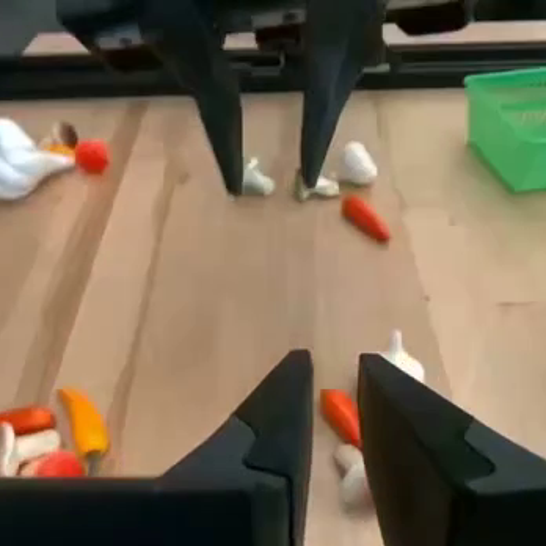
Q1. Seen from behind a backlit sign showing this photo, does the garlic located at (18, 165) appear to the left or right of the white bulb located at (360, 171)? Format: JSON
A1. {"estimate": "right"}

Q2. Which side of the white bulb, right or left in the camera view, faces away from the garlic? Format: JSON
A2. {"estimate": "right"}

